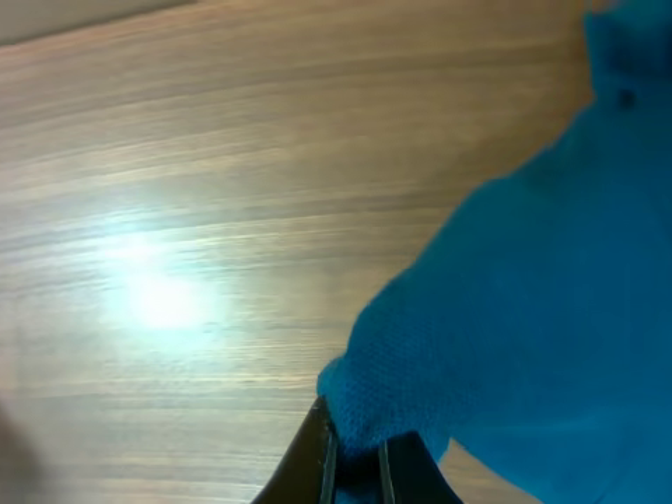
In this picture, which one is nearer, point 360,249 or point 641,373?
point 641,373

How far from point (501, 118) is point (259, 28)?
0.246 metres

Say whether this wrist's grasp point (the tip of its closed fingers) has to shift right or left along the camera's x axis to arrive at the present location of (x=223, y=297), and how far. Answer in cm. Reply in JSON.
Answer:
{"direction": "left", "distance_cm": 10.8}

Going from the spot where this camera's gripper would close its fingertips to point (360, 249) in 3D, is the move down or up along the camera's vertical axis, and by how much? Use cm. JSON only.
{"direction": "up", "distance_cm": 3.6}

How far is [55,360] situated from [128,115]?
0.254m

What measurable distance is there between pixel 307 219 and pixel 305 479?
356 mm

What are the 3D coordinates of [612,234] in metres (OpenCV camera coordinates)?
(0.200, -0.013, 0.315)

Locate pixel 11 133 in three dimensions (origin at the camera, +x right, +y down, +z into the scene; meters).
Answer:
(-0.347, -0.127, 0.505)

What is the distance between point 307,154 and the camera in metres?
0.417

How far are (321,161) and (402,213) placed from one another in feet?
0.291

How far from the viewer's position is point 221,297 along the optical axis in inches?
16.72

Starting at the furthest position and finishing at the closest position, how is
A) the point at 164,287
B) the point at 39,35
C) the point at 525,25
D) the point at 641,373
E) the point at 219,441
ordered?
the point at 39,35, the point at 164,287, the point at 219,441, the point at 525,25, the point at 641,373

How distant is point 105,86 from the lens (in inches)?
18.92

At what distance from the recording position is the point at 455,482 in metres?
0.358

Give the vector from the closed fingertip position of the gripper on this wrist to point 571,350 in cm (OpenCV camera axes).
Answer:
(15.9, 3.4, 21.2)

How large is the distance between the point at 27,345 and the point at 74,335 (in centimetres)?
5.7

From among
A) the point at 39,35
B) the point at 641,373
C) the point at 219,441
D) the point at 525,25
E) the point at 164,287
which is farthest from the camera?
the point at 39,35

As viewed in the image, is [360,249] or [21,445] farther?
[21,445]

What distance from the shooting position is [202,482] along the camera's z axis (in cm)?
41.2

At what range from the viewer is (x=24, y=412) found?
466 mm

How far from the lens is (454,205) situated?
380 mm

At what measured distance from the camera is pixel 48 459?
0.454m

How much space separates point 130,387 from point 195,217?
0.171 meters

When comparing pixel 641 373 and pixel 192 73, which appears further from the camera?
pixel 192 73

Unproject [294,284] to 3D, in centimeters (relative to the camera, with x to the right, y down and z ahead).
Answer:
(-3.6, 2.9, 40.8)

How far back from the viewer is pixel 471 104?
0.384 metres

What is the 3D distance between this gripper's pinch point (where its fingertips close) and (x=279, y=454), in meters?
0.338
